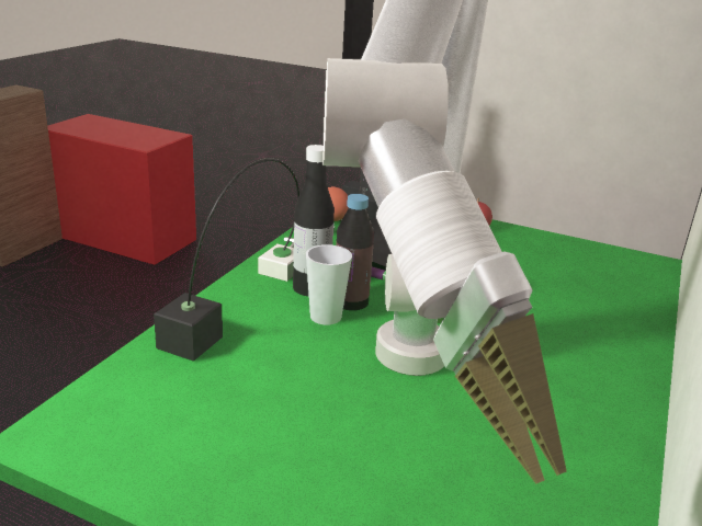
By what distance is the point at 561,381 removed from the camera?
37.34 inches

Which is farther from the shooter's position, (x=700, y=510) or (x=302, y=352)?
(x=302, y=352)

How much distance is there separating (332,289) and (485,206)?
46.9 centimetres

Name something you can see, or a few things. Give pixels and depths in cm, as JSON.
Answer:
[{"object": "cup", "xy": [327, 282], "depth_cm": 100.2}, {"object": "bottle", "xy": [312, 216], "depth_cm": 105.4}]

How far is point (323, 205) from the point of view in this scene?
1.05 meters

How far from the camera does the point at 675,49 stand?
4.609 ft

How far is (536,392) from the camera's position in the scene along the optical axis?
400mm

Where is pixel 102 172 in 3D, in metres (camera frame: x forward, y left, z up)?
(2.579, 0.902, 0.328)

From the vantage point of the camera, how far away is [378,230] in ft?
4.38

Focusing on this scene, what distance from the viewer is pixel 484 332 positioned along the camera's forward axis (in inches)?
16.79

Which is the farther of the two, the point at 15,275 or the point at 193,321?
the point at 15,275

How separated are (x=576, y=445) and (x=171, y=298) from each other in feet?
6.00

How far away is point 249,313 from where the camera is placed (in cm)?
105.6

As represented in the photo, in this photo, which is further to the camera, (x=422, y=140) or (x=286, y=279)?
(x=286, y=279)

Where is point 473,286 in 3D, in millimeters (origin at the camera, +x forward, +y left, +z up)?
(406, -69, -13)

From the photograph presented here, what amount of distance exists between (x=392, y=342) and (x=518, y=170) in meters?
0.82

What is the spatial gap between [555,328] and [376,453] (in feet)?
1.33

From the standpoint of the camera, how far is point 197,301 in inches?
38.00
